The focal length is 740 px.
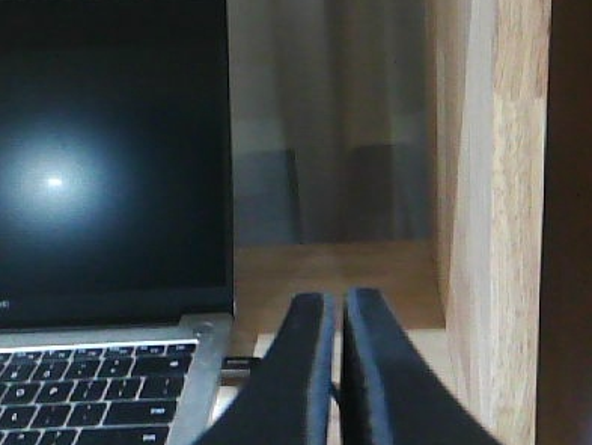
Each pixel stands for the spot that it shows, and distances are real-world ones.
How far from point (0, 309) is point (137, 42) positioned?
0.20 meters

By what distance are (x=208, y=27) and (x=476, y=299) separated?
0.929ft

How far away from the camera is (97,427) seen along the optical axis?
39.5cm

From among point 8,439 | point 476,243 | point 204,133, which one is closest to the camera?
point 476,243

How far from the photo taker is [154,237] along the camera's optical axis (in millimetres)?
504

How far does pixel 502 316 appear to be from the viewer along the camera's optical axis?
0.28m

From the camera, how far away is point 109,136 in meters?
0.51

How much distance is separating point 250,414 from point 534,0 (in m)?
0.19

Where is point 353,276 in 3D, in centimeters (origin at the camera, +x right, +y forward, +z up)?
(4.1, 53.9, -3.9)

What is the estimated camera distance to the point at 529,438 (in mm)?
301

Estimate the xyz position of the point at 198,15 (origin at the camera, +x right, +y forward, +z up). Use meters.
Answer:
(-0.066, 0.501, 0.140)

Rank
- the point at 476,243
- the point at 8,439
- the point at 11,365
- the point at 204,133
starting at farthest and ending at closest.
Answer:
the point at 204,133, the point at 11,365, the point at 8,439, the point at 476,243

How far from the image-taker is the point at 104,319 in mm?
504

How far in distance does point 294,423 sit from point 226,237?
42.3 cm

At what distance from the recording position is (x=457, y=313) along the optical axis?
15.40 inches

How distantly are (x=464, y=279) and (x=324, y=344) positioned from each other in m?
0.26

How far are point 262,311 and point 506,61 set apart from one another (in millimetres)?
301

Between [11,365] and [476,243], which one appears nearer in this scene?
[476,243]

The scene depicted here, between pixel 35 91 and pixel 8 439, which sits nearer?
pixel 8 439

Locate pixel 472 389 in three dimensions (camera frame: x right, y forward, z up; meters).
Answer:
(0.081, 0.346, -0.076)

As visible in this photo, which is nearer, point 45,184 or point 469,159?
point 469,159

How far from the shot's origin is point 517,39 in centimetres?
24.0

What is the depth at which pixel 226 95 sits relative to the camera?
50.7cm
